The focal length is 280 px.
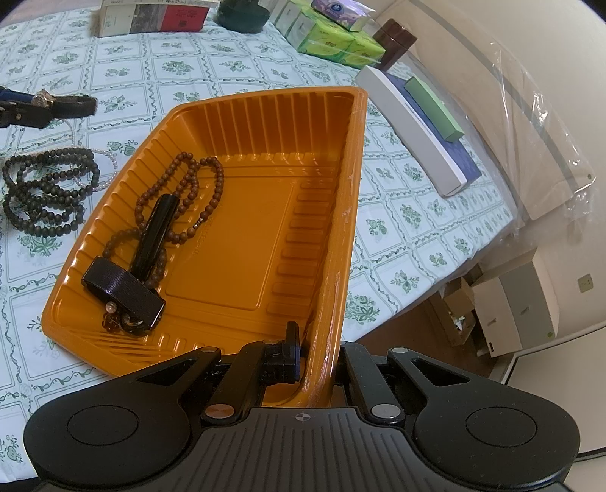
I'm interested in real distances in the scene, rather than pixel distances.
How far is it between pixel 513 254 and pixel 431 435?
1.558 metres

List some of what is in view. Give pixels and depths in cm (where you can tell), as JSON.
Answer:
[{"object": "dark bead strand", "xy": [55, 200]}, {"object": "thin pearl string", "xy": [106, 159]}, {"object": "orange tray", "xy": [352, 182], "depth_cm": 14.6}, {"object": "brown bead necklace", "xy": [193, 188]}]

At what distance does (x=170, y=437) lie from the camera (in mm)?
43

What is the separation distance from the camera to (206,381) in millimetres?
70

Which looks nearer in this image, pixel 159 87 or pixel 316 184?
pixel 316 184

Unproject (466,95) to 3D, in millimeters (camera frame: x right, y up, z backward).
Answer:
(860, 869, -1103)

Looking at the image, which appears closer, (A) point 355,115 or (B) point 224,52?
(A) point 355,115

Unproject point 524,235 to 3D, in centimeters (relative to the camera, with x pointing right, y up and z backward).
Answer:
(112.5, 13.4, -110.7)

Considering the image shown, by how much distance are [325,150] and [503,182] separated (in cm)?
117.7

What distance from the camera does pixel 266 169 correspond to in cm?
26.0

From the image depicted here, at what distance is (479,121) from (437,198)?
104.2 cm

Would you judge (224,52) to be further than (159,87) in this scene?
Yes

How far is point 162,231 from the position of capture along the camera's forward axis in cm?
21.2

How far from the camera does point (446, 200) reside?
1.743 feet

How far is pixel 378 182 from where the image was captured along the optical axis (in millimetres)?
428

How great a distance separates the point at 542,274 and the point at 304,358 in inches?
55.40

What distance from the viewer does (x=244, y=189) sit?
0.820 feet

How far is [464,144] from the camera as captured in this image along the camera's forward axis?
0.849m
